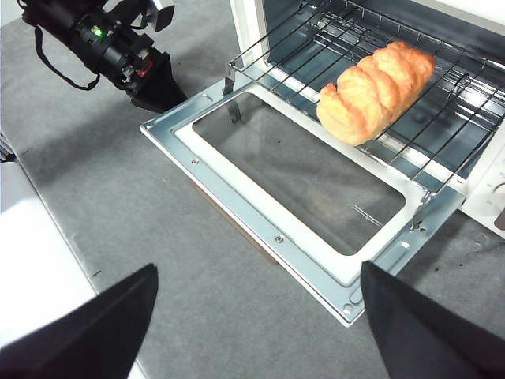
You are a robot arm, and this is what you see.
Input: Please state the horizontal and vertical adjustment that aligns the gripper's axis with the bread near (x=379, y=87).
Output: Move 9.8 cm right and 4.4 cm up.
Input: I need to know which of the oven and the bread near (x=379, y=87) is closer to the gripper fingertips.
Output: It's the bread that's closer.
